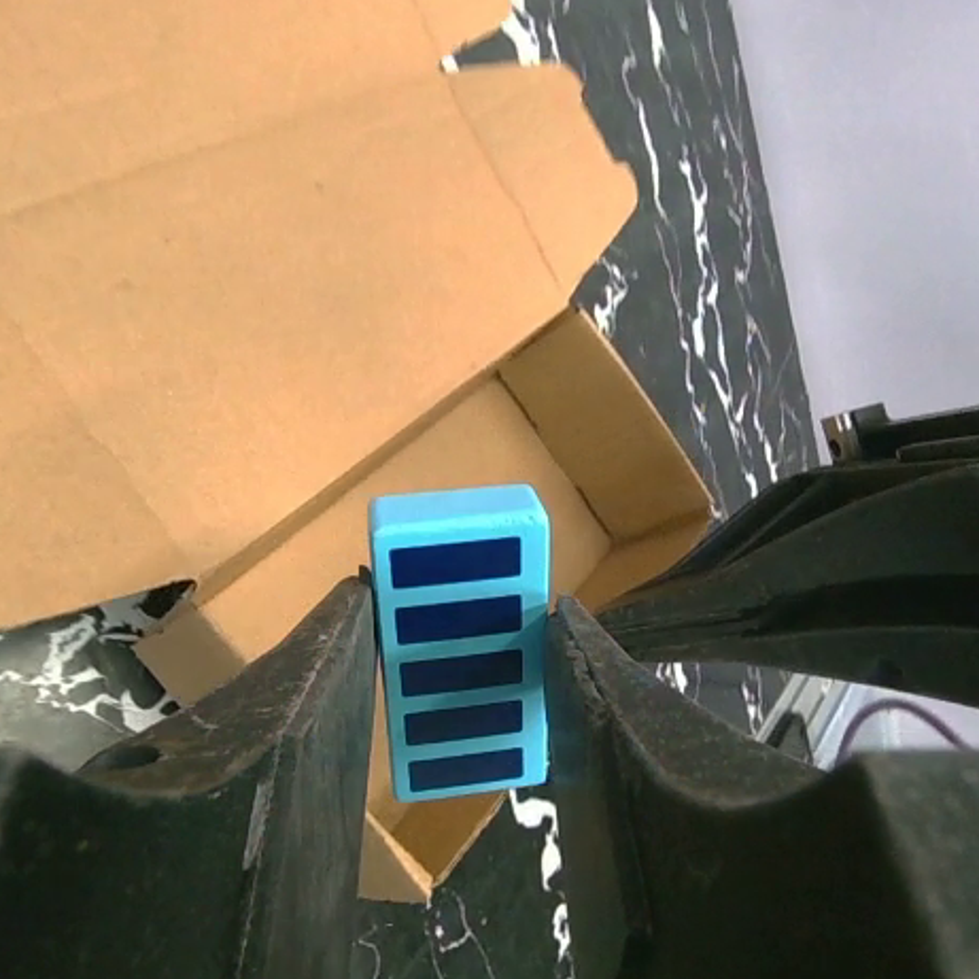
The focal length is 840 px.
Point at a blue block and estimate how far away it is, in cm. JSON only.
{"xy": [455, 572], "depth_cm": 14.0}
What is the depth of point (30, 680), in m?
0.206
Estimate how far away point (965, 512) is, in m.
0.173
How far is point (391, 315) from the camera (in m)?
0.257
